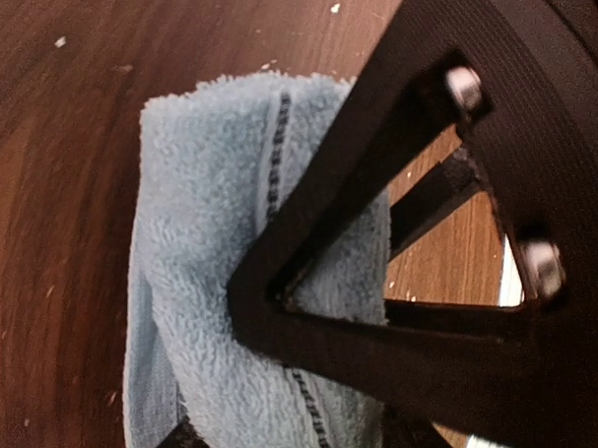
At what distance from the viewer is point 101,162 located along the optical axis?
0.277 feet

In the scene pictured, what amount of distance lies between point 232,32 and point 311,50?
3.6 centimetres

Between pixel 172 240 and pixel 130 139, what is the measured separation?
4.4 cm

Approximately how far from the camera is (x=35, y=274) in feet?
0.235

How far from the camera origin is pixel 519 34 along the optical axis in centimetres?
2.7

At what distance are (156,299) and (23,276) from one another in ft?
0.149

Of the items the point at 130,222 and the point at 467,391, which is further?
the point at 130,222

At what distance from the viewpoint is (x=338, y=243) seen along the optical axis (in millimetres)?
69

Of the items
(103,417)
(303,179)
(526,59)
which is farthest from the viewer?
(103,417)

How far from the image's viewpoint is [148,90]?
0.093m

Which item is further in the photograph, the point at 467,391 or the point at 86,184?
the point at 86,184

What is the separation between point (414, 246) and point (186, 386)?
122 mm

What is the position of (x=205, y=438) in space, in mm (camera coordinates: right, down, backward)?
(-22, 49, -63)

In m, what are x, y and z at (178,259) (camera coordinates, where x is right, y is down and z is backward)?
(-0.026, 0.007, -0.067)

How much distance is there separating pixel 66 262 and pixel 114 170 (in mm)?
30

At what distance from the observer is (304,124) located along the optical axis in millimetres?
65

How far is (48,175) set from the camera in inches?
2.97

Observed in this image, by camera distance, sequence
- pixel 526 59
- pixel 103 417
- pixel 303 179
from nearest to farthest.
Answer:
pixel 526 59 → pixel 303 179 → pixel 103 417

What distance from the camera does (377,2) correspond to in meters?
0.160

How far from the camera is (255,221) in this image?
0.068m

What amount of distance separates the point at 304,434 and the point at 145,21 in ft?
0.434

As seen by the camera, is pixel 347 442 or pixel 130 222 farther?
pixel 130 222

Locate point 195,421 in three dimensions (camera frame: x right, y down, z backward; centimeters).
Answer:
(-2.4, 4.6, -6.6)
